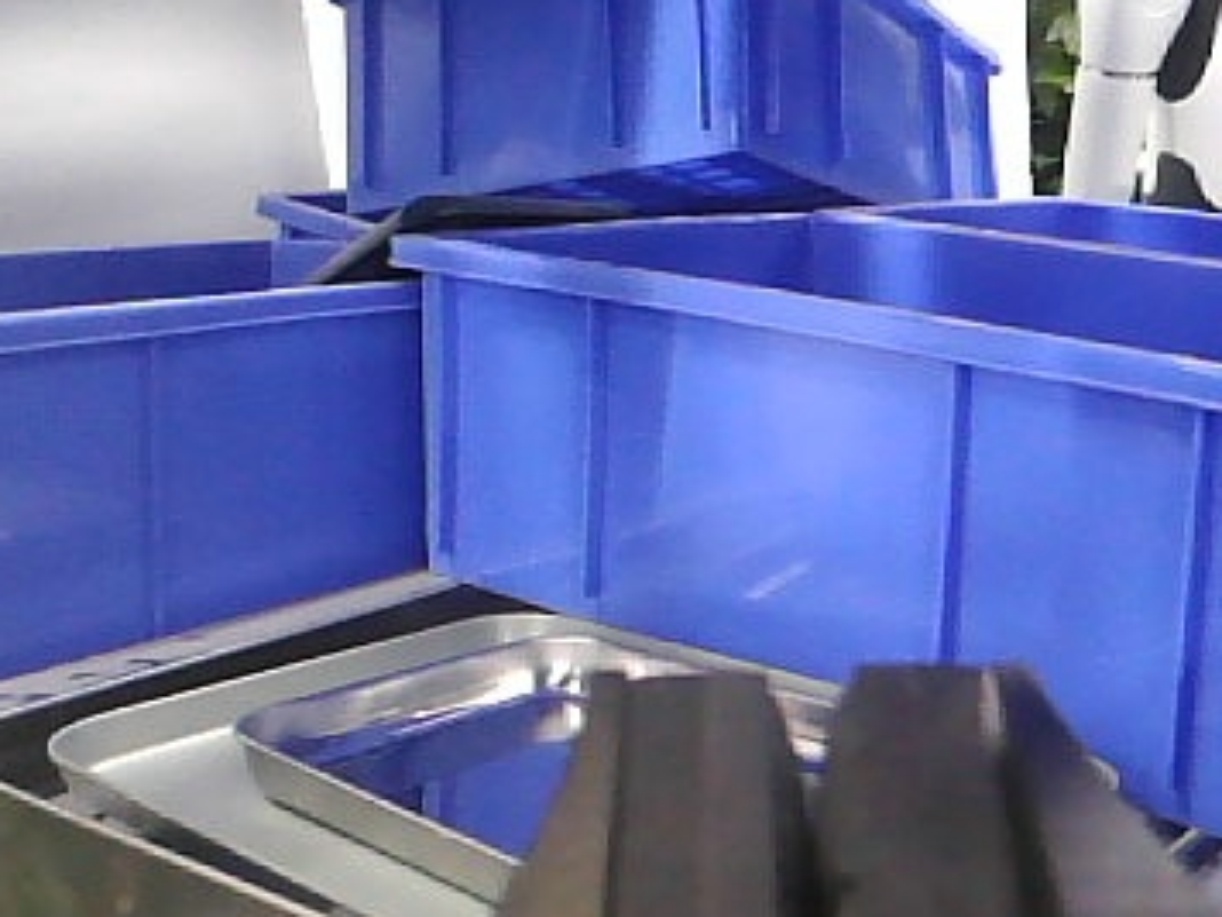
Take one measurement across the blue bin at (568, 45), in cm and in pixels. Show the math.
Actual span ≈ 46.2 cm
Opposite edges: (346, 52), (961, 33)
Apparent span = √((961 - 346)² + (52 - 33)²) = 615 px
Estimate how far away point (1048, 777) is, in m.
0.10
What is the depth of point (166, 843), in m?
0.60
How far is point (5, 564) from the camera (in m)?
0.73
